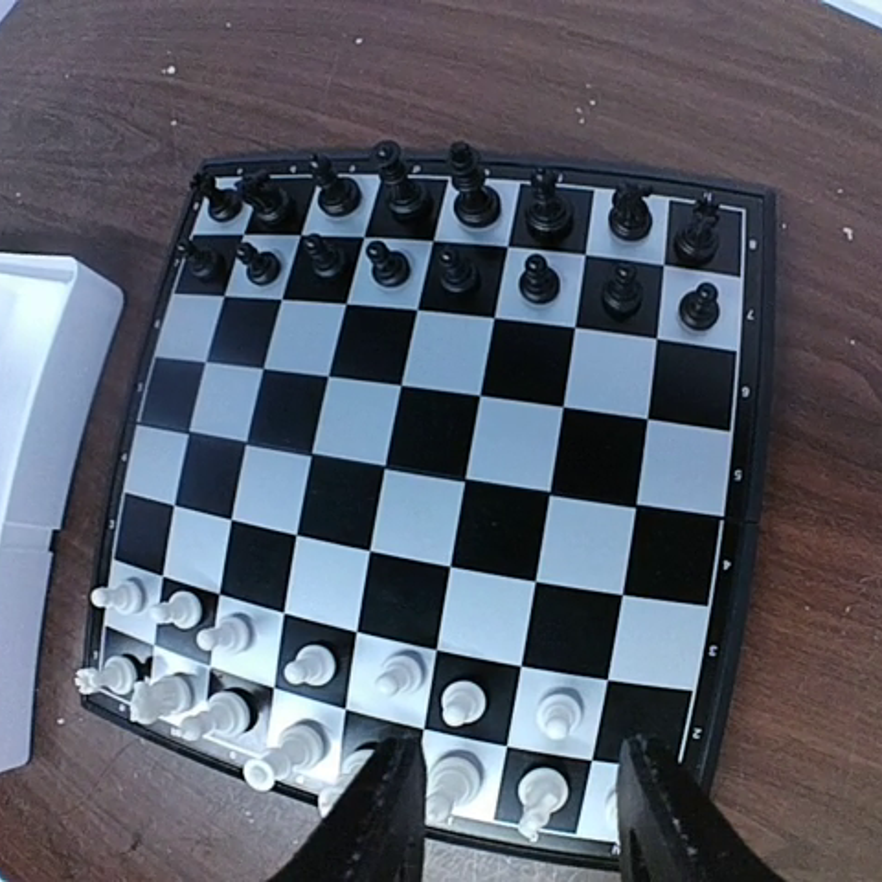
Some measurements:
Operator: TCP to the white tray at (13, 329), side/vertical/depth components? (in inches)
Robot: left by 11.9, up by 1.2, forward by 9.0
Operator: Along the approach direction, how far must the gripper still advance to reach the board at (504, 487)? (in inches)
Robot: 5.4
Operator: Work out how far left or right the tiny white plastic chessman at (544, 791) is from the claw. (in inches)
Robot: right by 0.4
Operator: My hand camera: how far up or down to the tiny white plastic chessman at (544, 791) from my aim? (in inches)
Robot: down by 4.2
Operator: am I lined up on the board to within 1.6 in
Answer yes or no.
Robot: Yes.
Operator: What's the along-axis gap between the gripper tips and the tiny white plastic chessman at (544, 791)? (in inches)
Robot: 2.6
